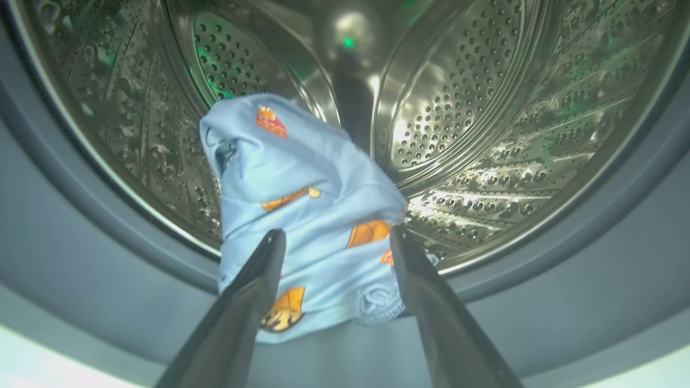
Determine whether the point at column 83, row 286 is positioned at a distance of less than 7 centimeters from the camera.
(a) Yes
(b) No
b
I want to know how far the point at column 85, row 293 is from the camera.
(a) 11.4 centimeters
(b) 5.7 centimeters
a
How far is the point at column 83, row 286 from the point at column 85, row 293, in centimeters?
0.4 centimeters
